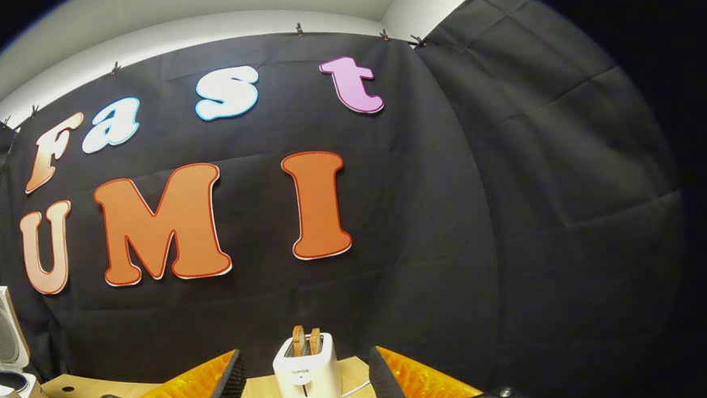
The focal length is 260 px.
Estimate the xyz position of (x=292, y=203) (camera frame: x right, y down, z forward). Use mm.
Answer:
(-153, 12, 631)

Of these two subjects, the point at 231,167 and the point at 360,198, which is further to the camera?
the point at 360,198

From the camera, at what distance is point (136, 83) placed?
54.3 cm

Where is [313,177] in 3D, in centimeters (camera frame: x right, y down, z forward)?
(-10.2, -6.6, 66.7)

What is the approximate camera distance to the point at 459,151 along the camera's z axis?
76.2cm

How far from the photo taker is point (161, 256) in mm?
474

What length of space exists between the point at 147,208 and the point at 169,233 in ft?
0.33

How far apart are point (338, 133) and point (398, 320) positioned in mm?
637

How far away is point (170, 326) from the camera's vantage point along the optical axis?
1.455 feet

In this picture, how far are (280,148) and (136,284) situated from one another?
557 millimetres

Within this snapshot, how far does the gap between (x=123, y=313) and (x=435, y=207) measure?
3.063 ft

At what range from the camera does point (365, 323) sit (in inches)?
25.65

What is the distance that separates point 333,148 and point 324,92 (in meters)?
0.24

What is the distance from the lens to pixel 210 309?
1.629 ft

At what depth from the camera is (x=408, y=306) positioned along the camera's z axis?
2.165ft

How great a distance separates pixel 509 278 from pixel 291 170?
27.33 inches

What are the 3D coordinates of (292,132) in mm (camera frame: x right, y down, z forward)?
(-161, -215, 681)

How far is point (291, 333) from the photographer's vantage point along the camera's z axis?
56.4cm

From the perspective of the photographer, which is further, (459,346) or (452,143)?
(452,143)

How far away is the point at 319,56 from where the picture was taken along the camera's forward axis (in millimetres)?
814
